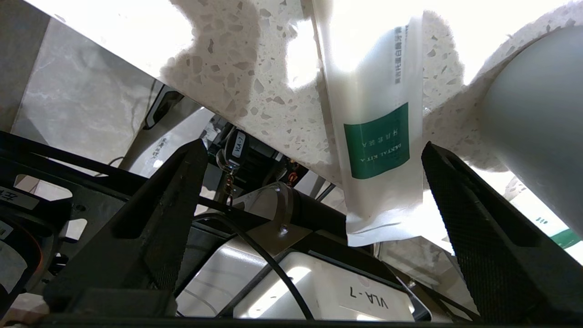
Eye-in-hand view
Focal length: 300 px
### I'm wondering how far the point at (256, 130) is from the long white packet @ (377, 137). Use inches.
Roughly 1.9 in.

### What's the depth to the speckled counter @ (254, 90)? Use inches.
Roughly 4.4 in.

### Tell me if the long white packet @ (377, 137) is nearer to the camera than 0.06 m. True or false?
False.

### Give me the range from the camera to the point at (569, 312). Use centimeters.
Roughly 6.1 cm.

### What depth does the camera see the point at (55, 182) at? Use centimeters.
Roughly 20.8 cm.

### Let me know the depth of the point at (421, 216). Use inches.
Roughly 6.5 in.

